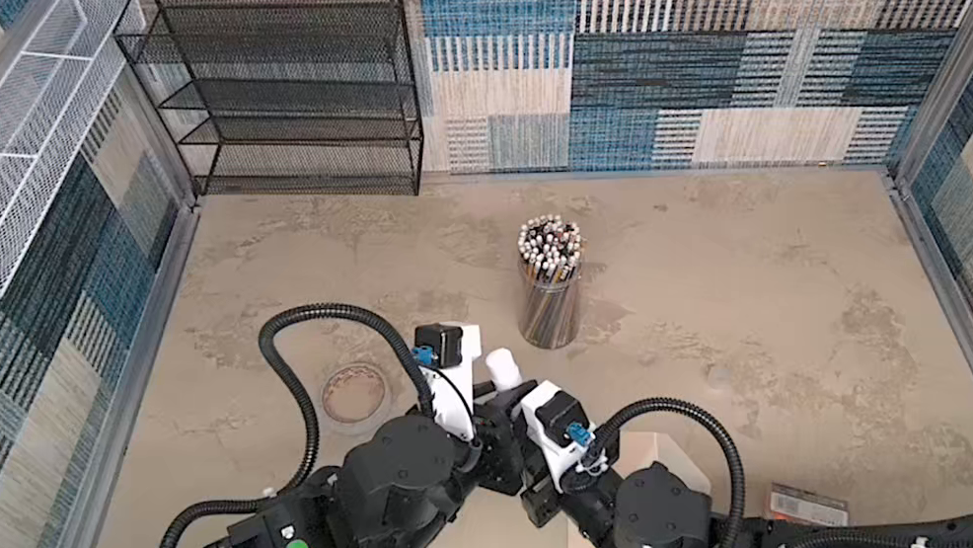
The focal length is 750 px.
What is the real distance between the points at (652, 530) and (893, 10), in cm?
85.0
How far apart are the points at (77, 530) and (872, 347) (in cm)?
105.9
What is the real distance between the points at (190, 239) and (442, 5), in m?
0.535
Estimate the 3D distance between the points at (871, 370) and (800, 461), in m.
0.176
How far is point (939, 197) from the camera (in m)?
1.173
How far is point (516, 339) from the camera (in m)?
1.036
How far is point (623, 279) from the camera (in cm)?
111.4
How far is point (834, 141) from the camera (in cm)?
122.5
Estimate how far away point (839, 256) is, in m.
1.121
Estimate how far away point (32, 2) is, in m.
0.882
